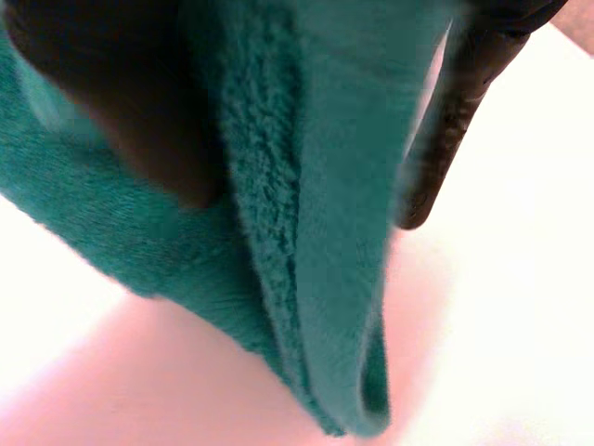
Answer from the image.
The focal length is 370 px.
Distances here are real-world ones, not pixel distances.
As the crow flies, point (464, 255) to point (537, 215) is 8.9 centimeters.
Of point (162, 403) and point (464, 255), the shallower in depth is point (162, 403).
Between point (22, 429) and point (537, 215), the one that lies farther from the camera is point (537, 215).
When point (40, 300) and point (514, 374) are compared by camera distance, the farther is point (514, 374).
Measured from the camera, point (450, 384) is 17.7 centimeters away.
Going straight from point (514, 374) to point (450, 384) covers 4.2 centimeters.
